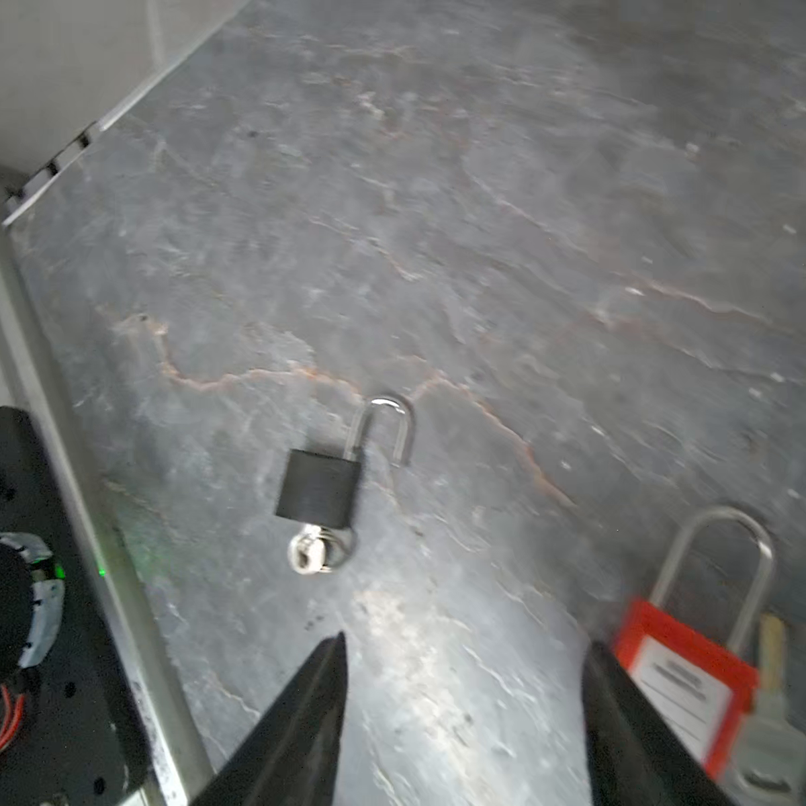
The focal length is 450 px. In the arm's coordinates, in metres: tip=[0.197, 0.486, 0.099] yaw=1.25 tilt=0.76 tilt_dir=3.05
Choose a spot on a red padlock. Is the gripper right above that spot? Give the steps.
Red padlock: at (694, 678)
Going straight down, the gripper lands at: (505, 599)
Error right in the picture: about 0.063 m
Error up in the picture: about -0.018 m
Picture right, in the arm's axes = (cos(yaw), sin(yaw)) = (cos(1.25), sin(1.25)) = (0.315, 0.949)
Picture up, in the arm's axes = (-sin(yaw), cos(yaw)) = (-0.949, 0.315)
Move = error right * picture right + error up * picture up = 0.063 * (0.315, 0.949) + (-0.018) * (-0.949, 0.315) = (0.037, 0.054) m
Target = tip + move = (0.197, 0.486) + (0.037, 0.054) = (0.234, 0.540) m
Distance to move = sqrt(0.037^2 + 0.054^2) = 0.065 m
Lined up (within 0.02 m)? 0.065 >= 0.02, so no
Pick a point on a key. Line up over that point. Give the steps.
Key: at (766, 770)
Going straight down, the gripper lands at: (505, 599)
Error right in the picture: about 0.087 m
Error up in the picture: about -0.048 m
Picture right, in the arm's axes = (cos(yaw), sin(yaw)) = (cos(1.25), sin(1.25)) = (0.315, 0.949)
Picture up, in the arm's axes = (-sin(yaw), cos(yaw)) = (-0.949, 0.315)
Move = error right * picture right + error up * picture up = 0.087 * (0.315, 0.949) + (-0.048) * (-0.949, 0.315) = (0.073, 0.067) m
Target = tip + move = (0.197, 0.486) + (0.073, 0.067) = (0.270, 0.553) m
Distance to move = sqrt(0.073^2 + 0.067^2) = 0.099 m
Already lined up (within 0.02 m)? 0.099 >= 0.02, so no
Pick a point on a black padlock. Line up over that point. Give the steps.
Black padlock: at (318, 488)
Going straight down, the gripper lands at: (505, 599)
Error right in the picture: about -0.078 m
Error up in the picture: about 0.042 m
Picture right, in the arm's axes = (cos(yaw), sin(yaw)) = (cos(1.25), sin(1.25)) = (0.315, 0.949)
Picture up, in the arm's axes = (-sin(yaw), cos(yaw)) = (-0.949, 0.315)
Move = error right * picture right + error up * picture up = -0.078 * (0.315, 0.949) + 0.042 * (-0.949, 0.315) = (-0.064, -0.061) m
Target = tip + move = (0.197, 0.486) + (-0.064, -0.061) = (0.133, 0.425) m
Distance to move = sqrt((-0.064)^2 + (-0.061)^2) = 0.088 m
Already lined up (within 0.02 m)? 0.088 >= 0.02, so no
